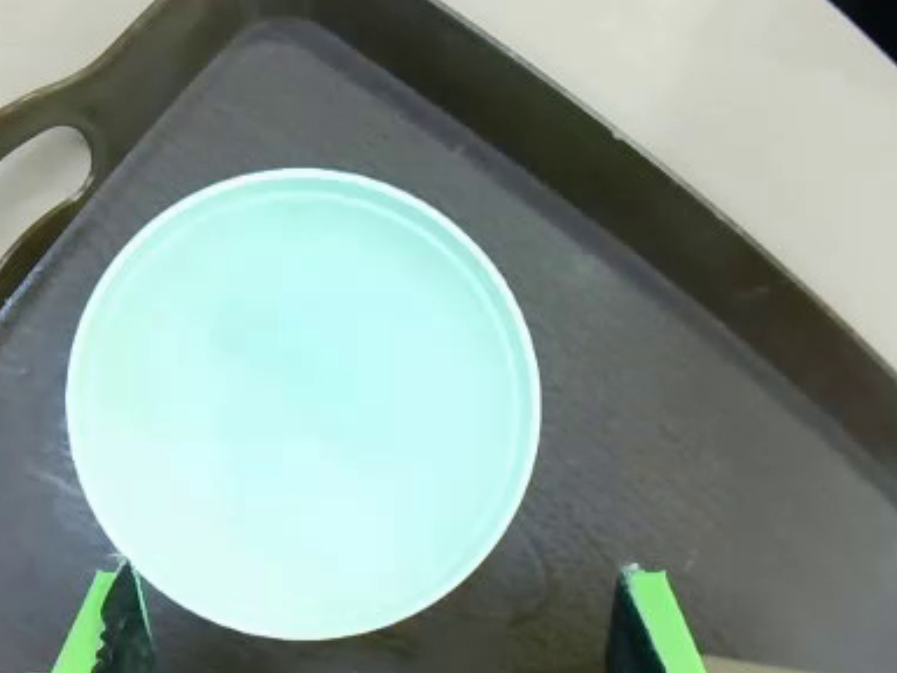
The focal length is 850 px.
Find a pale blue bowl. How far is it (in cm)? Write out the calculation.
Position in the image: (302, 370)
Opposite edges: (66, 405), (538, 405)
Size in pixels = 538 − 66 = 472 px
Physical size ≈ 11.2 cm
Distance = focal length × physical size / size in pixels = 850 × 11.2 / 472 = 20.2 cm
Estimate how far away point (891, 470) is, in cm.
27.5
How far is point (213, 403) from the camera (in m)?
0.200
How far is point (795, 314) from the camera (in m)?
0.262
